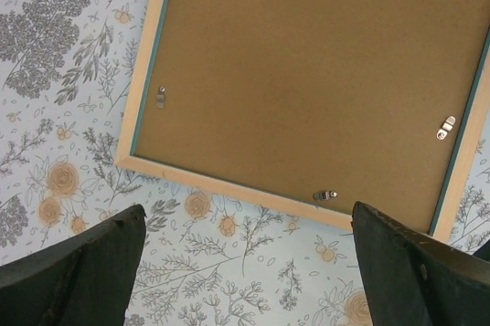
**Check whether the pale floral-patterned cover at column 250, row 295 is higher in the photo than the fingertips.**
no

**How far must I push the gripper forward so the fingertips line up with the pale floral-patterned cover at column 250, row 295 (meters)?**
0.059 m

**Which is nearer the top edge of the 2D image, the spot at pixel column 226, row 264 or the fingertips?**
the fingertips

